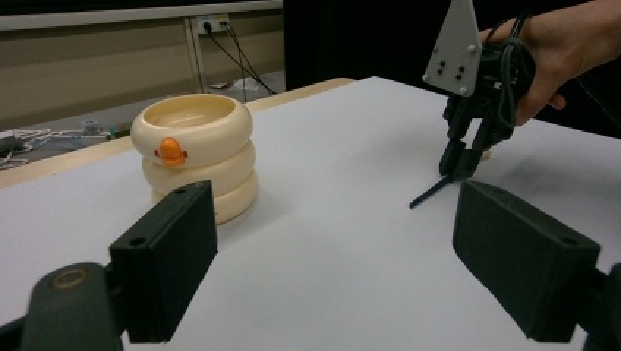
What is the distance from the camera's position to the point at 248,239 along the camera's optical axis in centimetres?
28.4

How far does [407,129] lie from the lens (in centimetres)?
47.9

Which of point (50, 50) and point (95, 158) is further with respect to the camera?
point (50, 50)

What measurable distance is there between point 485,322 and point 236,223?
8.49 inches

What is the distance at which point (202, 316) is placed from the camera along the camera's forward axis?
0.218m

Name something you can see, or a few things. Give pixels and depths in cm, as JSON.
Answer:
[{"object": "orange duck-like badge", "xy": [169, 152], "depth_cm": 23.9}]

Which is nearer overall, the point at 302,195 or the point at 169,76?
the point at 302,195

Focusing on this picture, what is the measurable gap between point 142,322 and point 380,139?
41.4 centimetres

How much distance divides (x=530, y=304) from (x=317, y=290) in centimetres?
18.2

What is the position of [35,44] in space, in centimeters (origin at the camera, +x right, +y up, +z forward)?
(-104.8, 50.2, 120.5)

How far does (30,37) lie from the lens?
3.891 ft

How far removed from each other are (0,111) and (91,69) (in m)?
0.363

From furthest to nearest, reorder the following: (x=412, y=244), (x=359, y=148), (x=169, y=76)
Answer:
1. (x=169, y=76)
2. (x=359, y=148)
3. (x=412, y=244)

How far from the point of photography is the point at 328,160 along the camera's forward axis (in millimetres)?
403

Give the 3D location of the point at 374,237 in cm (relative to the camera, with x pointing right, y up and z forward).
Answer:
(5.7, -5.6, 28.7)

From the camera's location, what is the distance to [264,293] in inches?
9.29

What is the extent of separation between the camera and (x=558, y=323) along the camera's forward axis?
0.226ft

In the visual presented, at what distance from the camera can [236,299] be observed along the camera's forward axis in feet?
0.757
